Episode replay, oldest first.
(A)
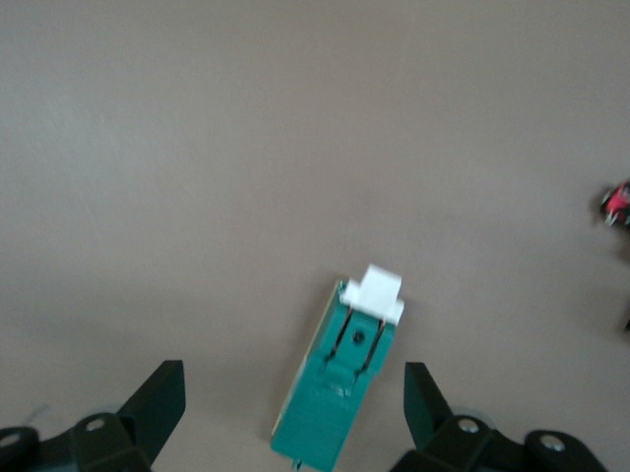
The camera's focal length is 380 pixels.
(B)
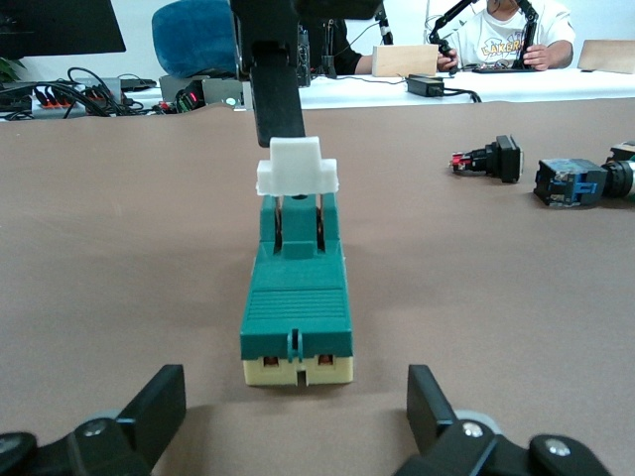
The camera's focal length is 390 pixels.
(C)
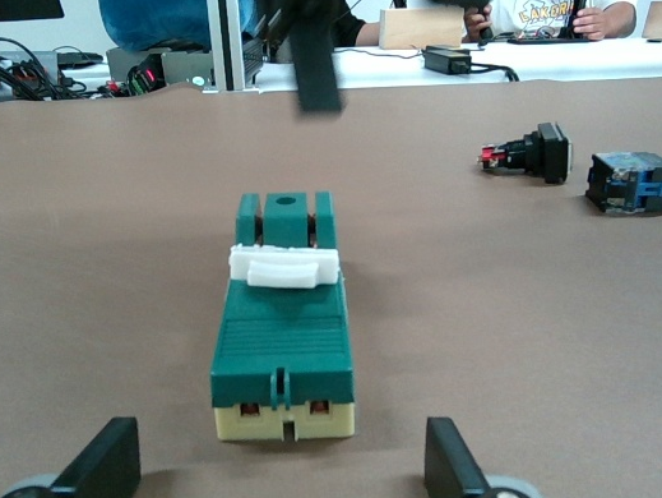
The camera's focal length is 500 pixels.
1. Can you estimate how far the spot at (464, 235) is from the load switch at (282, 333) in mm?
164
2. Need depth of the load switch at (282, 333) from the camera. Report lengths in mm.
159
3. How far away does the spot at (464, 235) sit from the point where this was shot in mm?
289
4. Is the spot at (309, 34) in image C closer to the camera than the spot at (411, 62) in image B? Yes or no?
yes
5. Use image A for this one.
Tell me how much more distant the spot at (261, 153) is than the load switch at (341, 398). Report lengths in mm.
45
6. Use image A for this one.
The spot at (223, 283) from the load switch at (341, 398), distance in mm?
115
